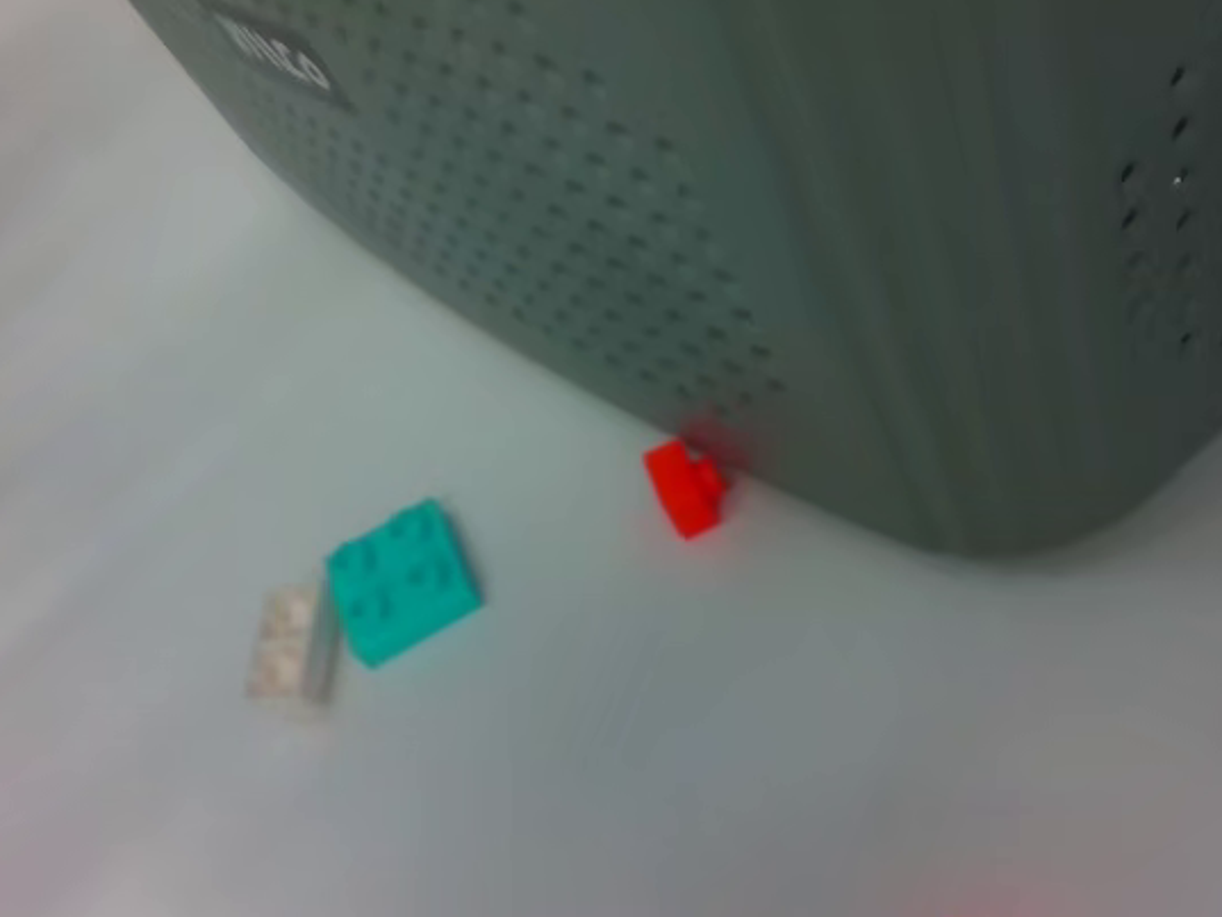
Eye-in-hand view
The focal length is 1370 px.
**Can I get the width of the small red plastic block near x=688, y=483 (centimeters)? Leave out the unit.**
1.5

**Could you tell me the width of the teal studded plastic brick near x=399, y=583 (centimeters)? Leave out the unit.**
3.3

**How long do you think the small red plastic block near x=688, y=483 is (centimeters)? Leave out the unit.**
2.1

